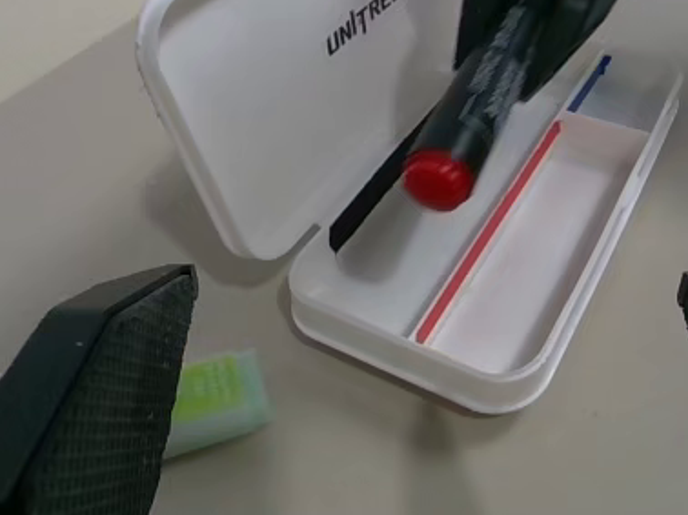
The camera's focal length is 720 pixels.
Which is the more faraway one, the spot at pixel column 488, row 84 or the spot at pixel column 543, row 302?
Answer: the spot at pixel column 543, row 302
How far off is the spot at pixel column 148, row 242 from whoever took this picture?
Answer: 26.7 centimeters
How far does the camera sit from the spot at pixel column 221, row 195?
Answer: 21.5 centimeters
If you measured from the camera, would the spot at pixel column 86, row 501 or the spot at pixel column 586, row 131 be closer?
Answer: the spot at pixel column 86, row 501
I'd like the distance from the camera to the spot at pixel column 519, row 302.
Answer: 23.0 centimeters
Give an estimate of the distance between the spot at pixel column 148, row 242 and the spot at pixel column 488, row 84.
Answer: 14.0 centimeters
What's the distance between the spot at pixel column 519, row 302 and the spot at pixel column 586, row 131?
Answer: 8.2 centimeters
